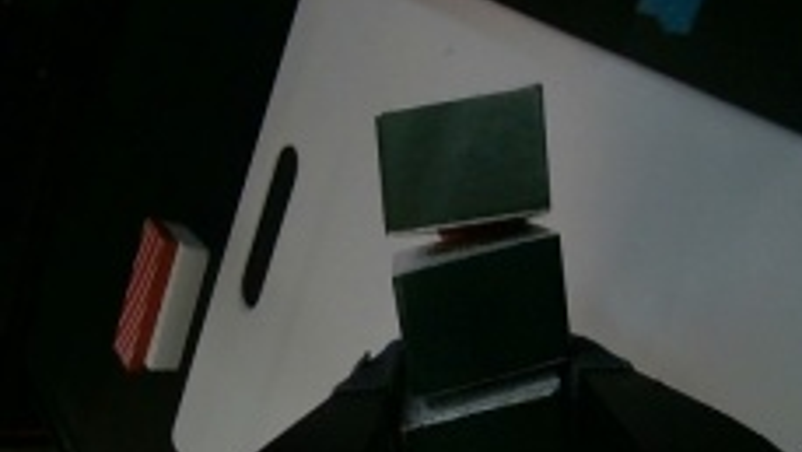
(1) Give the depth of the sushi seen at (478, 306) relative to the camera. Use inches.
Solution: 4.3 in.
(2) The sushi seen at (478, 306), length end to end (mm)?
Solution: 33 mm.
